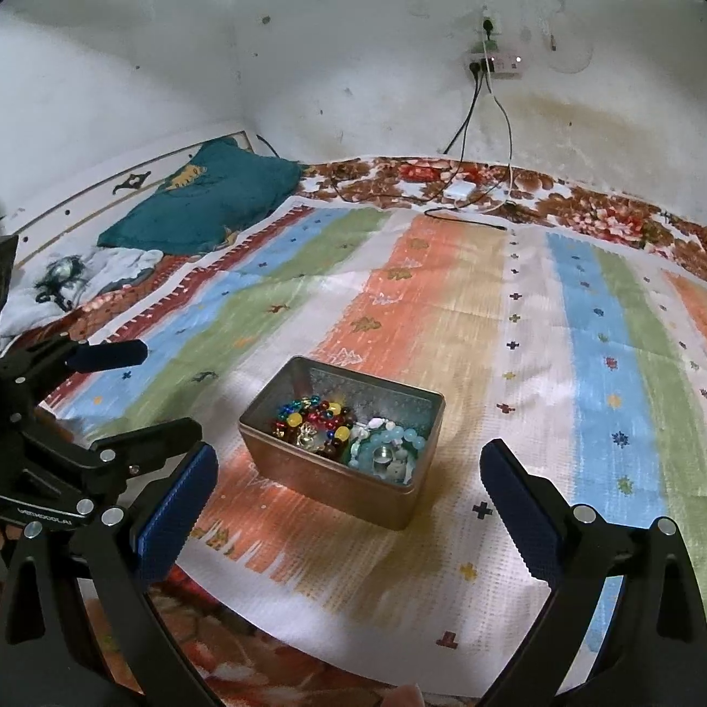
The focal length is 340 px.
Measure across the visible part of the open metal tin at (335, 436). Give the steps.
Actual span ~ 11.3 cm
Edge pixels: (314, 500), (358, 373)
Span in pixels = sqrt((358 - 314)**2 + (500 - 373)**2) = 134 px
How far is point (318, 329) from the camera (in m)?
0.439
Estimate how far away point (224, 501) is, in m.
0.254
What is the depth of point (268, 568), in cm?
20.0
